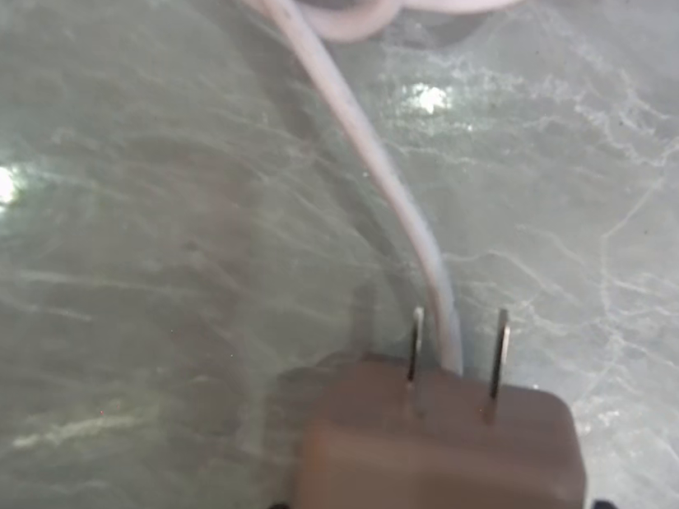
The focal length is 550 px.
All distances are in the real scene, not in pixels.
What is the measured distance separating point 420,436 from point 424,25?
0.227 ft

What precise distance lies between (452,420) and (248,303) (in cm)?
4.3

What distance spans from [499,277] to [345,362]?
0.114 ft

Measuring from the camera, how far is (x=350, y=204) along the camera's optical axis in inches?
4.21

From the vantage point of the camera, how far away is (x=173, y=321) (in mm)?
108

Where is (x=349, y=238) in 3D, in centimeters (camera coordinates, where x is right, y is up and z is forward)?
(0.3, 0.3, 10.8)

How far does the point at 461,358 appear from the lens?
11.2 cm

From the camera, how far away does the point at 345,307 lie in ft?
0.36

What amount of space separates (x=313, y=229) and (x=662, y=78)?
0.260 feet

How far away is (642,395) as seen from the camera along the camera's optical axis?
117 mm

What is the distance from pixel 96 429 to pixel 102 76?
2.28 inches

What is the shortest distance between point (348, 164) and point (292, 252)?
0.061 ft

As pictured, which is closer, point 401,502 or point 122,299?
point 401,502

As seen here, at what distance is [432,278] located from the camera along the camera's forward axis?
0.11m

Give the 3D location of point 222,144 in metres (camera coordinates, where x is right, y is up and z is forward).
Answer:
(-0.020, 0.019, 0.104)

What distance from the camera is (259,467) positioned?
11.3 centimetres

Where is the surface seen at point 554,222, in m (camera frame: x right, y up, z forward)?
(0.045, 0.006, 0.109)

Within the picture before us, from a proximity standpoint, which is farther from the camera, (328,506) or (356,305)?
(356,305)

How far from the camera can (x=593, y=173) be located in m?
0.11

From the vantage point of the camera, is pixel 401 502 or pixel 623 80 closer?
pixel 401 502

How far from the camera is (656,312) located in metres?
0.11
